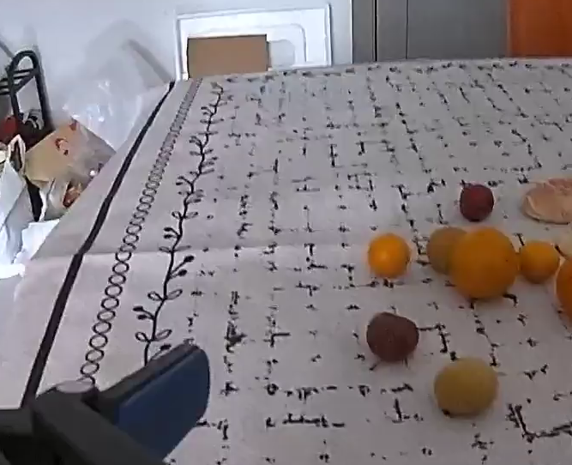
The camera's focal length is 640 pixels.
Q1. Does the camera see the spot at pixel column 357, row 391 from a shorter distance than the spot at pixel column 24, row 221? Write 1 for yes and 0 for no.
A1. 1

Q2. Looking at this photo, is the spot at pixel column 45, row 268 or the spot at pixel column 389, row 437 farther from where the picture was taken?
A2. The spot at pixel column 45, row 268

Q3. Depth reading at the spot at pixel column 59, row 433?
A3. About 0.083 m

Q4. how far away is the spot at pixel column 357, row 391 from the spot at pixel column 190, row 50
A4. About 1.730 m

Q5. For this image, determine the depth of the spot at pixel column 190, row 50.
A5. About 1.876 m

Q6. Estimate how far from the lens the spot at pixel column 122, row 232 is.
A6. About 0.436 m

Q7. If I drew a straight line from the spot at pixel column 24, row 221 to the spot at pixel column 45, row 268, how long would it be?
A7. About 1.481 m

